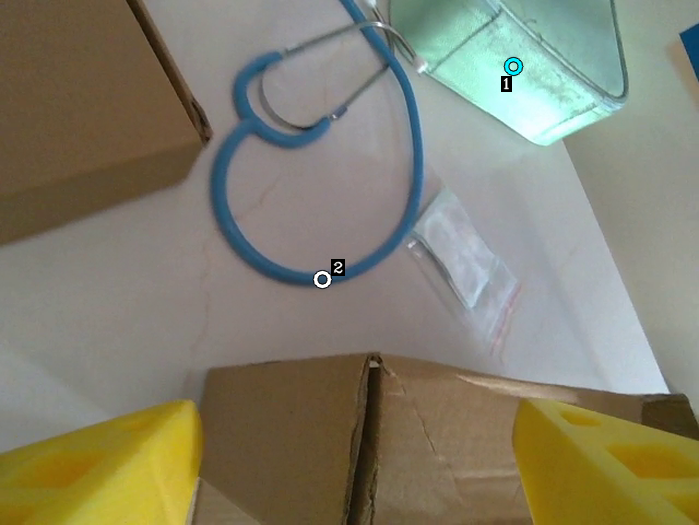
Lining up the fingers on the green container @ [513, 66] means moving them 0.14 metres to the right and 0.06 metres up.
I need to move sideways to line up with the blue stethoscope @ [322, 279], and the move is 0.02 metres to the left.
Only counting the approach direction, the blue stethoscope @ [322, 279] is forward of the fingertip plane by 0.18 metres.
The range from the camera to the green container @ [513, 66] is 0.38 metres.
